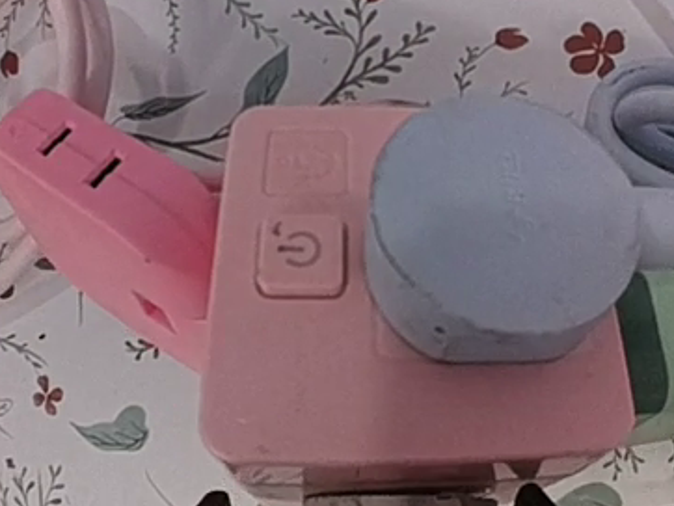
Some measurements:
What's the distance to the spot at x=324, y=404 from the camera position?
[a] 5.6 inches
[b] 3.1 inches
b
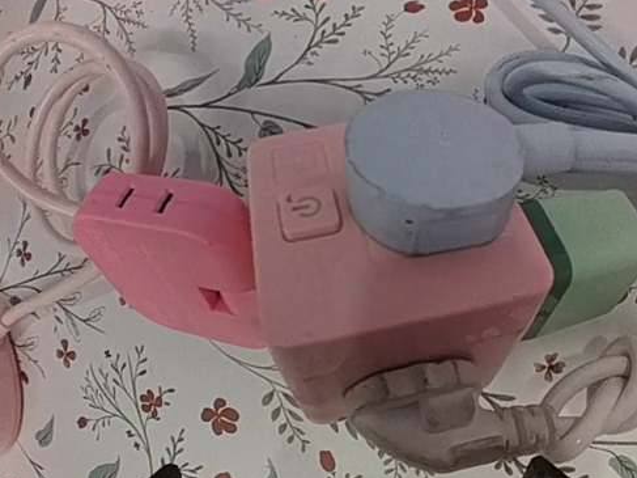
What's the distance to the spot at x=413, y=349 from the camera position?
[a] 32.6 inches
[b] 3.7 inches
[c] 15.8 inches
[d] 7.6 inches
b
